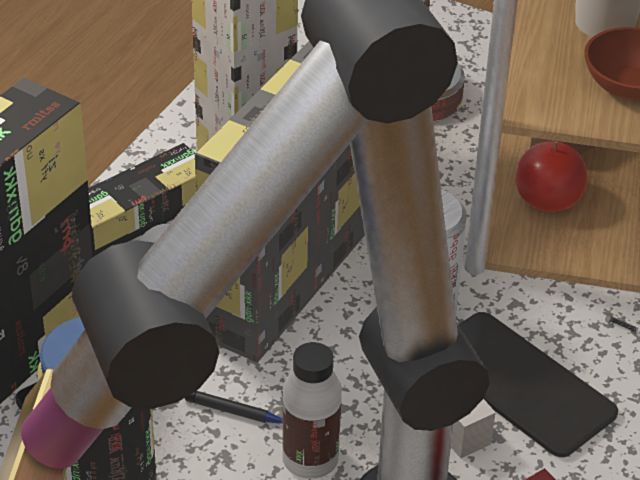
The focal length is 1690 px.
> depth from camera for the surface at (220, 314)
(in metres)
~1.39 meters
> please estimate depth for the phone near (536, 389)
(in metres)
~1.38 meters
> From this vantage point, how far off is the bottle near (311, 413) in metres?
~1.26 meters
